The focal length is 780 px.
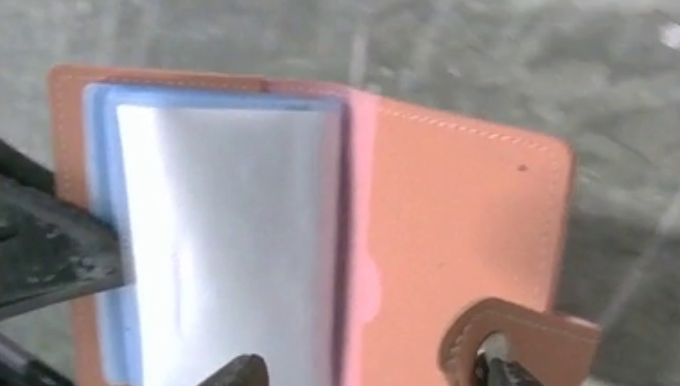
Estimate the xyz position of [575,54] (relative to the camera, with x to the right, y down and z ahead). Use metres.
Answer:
(0.072, -0.042, 0.238)

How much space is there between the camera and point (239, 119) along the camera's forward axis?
0.685 feet

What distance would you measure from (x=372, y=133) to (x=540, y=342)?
0.069 m

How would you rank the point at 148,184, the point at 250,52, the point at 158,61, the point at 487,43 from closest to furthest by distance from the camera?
the point at 148,184
the point at 487,43
the point at 250,52
the point at 158,61

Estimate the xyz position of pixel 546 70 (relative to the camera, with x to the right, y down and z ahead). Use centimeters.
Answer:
(6.5, -3.8, 24.5)

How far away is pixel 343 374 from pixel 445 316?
4.8 cm

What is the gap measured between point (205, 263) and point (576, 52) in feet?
0.417

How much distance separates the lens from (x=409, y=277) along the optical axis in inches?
7.72

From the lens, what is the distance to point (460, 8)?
10.46 inches

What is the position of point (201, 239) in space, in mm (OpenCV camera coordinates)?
(-37, 13, 216)

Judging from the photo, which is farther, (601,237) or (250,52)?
(250,52)

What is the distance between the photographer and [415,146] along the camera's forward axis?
0.622 feet

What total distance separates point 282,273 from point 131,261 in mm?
44

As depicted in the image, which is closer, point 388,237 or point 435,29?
point 388,237

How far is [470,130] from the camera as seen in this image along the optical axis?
0.578ft

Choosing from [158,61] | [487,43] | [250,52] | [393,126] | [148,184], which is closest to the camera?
[393,126]

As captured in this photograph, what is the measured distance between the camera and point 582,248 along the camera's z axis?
0.239m

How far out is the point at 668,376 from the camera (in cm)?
22.1

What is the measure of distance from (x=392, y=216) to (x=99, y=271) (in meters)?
0.088

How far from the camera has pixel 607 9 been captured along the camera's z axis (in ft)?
0.756

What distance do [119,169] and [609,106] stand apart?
143 millimetres

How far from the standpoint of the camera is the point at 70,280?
22.8 centimetres

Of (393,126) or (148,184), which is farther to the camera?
(148,184)
